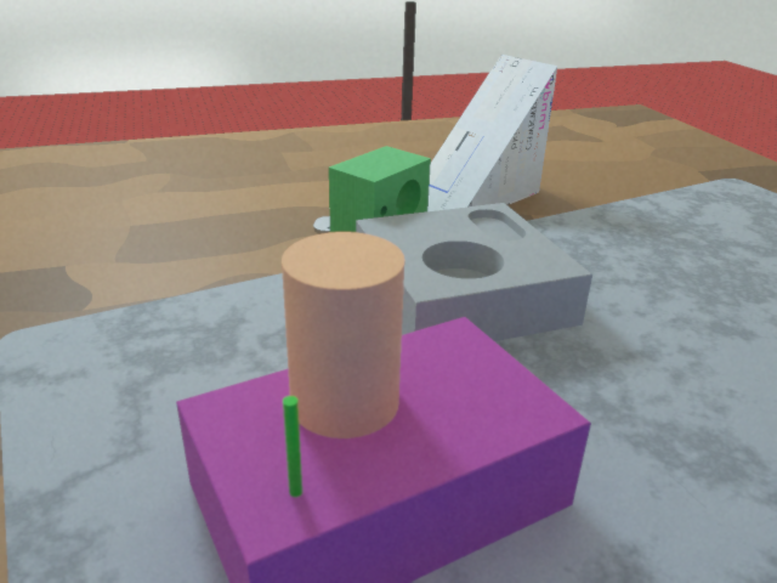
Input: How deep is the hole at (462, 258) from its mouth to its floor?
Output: 1.9 centimetres
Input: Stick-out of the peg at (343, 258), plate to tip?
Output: 6.4 centimetres
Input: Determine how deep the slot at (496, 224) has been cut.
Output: 0.6 centimetres
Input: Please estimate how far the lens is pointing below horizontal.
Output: 30°
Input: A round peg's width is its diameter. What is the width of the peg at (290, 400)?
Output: 0.5 centimetres
